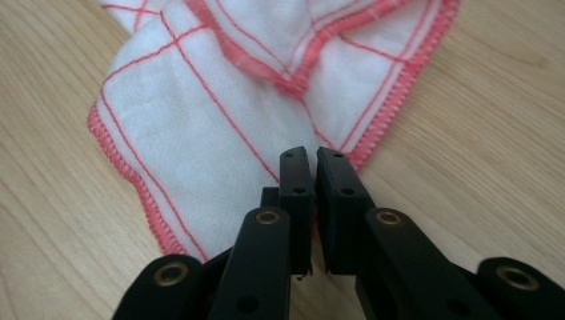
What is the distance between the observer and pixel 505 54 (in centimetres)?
14.4

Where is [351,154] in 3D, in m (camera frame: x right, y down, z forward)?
(0.025, -0.002, 0.105)

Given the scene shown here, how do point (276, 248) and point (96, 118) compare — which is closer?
point (276, 248)

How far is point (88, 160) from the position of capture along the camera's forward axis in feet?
0.383

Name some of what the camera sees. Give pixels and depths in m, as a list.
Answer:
- cloth [220,100]: 0.108 m

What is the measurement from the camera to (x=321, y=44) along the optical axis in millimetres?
141

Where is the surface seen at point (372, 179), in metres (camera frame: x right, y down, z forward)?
(0.037, 0.008, 0.117)

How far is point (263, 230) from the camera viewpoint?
66 millimetres

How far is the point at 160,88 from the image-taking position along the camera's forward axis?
11.0 centimetres

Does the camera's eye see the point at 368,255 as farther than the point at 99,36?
No

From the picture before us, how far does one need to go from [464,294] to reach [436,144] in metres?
0.088

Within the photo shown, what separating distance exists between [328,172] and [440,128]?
72 millimetres

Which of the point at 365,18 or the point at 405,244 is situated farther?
the point at 365,18

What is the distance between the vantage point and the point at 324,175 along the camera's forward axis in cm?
8.7

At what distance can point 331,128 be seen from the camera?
112mm

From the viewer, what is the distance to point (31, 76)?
131 mm

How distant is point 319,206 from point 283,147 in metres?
0.026

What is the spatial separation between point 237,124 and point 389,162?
0.064 meters
